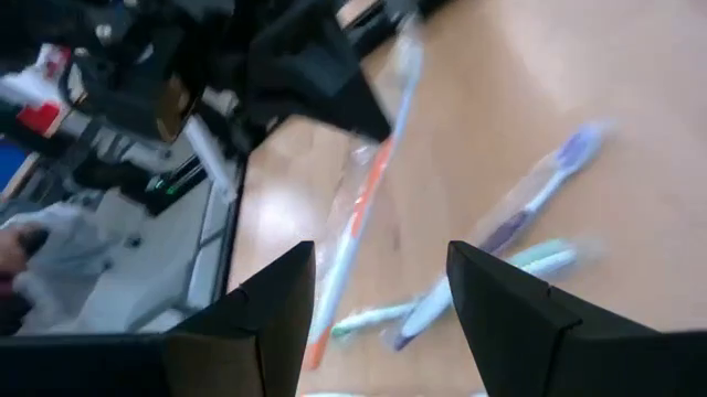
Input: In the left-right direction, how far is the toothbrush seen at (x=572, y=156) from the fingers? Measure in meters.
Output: 0.128 m to the right, more or less.
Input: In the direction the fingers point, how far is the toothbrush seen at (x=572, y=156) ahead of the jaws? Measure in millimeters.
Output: 122 mm more.
